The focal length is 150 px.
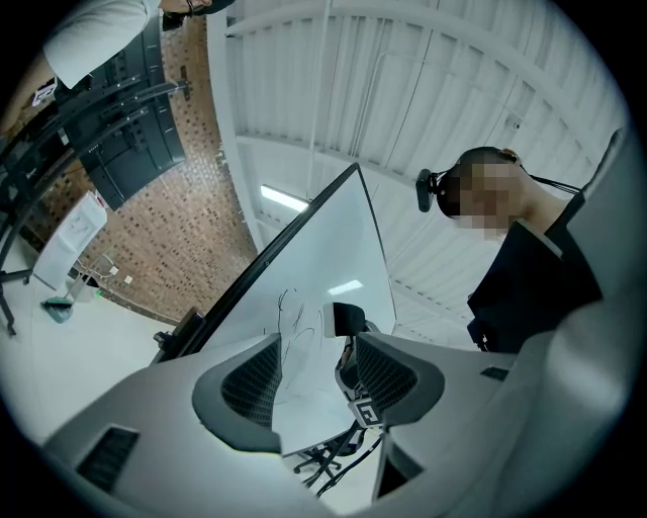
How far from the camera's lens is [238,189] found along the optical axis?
2.320 meters

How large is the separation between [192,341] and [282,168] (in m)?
2.293

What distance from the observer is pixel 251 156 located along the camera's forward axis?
80.23 inches

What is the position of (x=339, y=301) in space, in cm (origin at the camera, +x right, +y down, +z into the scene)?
(5.2, 13.1, 40.5)

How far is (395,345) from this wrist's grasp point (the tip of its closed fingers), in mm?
50

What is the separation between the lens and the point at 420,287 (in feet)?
7.982

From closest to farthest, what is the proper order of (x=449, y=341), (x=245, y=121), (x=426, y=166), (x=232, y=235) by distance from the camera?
(x=426, y=166)
(x=245, y=121)
(x=232, y=235)
(x=449, y=341)

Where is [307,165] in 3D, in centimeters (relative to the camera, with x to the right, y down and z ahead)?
(-15.3, -112.1, 175.8)

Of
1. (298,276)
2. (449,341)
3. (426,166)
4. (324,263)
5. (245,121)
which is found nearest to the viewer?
(298,276)

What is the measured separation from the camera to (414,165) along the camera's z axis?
124.5 centimetres

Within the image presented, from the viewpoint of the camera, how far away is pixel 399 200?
62.94 inches

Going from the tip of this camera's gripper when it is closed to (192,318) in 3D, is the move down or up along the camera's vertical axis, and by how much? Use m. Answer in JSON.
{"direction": "down", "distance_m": 0.024}

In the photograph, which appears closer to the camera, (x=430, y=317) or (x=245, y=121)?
(x=245, y=121)

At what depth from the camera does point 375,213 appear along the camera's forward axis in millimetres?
1903

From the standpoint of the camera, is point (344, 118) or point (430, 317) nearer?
point (344, 118)

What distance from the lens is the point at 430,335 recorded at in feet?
11.027

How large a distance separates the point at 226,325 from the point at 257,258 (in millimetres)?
109

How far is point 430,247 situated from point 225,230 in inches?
129.90

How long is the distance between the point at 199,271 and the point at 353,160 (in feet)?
9.648

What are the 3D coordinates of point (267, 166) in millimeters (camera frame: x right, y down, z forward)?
(-793, -1331, 2053)

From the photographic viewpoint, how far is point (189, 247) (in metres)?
1.931

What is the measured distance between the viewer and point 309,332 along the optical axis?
31.9cm

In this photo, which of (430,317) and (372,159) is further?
(430,317)

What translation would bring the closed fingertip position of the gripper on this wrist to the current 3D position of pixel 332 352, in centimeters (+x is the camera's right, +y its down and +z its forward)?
(2.7, 22.9, 28.3)

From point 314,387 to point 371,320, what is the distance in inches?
14.99

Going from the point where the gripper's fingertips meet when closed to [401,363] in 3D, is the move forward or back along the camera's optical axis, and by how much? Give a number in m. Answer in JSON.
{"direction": "back", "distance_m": 0.050}

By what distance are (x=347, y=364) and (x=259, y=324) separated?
0.545 feet
